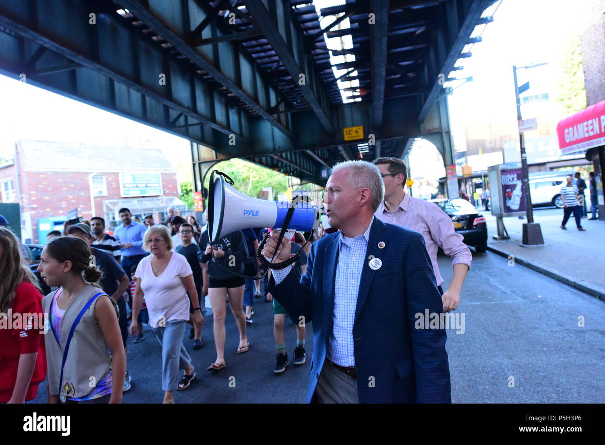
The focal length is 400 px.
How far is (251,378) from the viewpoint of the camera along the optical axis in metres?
4.44

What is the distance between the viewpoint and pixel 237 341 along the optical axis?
582cm

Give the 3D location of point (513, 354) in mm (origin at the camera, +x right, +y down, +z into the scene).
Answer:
(2298, 1442, 4355)

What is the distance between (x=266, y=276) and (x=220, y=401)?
11.6 ft

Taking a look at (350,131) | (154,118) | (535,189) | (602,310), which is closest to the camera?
(602,310)

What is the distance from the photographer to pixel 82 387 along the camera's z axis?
232cm

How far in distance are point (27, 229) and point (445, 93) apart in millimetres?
33011

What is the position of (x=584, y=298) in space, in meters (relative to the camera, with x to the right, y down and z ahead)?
(4.43, 1.19, 6.27)

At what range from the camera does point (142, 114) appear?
31.2 feet

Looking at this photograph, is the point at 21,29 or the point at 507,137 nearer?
the point at 21,29

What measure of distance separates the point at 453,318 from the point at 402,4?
15.1ft

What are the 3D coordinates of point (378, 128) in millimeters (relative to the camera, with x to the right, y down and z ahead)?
(2659, -3293, 13977)

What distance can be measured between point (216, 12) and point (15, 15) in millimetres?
2597

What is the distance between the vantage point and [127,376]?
4582 millimetres

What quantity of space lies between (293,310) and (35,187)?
38.8m

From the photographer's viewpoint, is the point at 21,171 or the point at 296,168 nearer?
the point at 296,168

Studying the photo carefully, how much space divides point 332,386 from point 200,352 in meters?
4.05

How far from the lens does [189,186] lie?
62.2 m

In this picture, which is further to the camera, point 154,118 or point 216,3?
point 154,118

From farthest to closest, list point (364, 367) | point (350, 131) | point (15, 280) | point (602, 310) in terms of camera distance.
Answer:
point (350, 131), point (602, 310), point (15, 280), point (364, 367)

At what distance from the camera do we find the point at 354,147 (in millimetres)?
23781

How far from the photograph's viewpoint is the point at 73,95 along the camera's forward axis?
715 centimetres

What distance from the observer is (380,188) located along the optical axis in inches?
79.7
